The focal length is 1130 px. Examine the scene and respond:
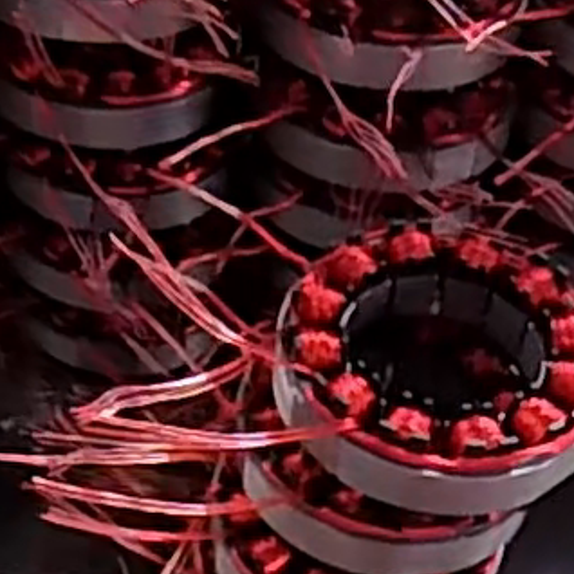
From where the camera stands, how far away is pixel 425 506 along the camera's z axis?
0.954 feet

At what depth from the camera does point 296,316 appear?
1.012 ft

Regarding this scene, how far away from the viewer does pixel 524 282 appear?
1.050 feet

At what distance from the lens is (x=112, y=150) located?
0.38 meters

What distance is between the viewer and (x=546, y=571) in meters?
0.40

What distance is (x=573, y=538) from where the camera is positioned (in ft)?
1.35

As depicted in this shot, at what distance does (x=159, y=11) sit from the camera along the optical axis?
1.107 ft

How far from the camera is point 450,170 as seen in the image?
373mm

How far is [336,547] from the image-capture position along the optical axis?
0.31 metres
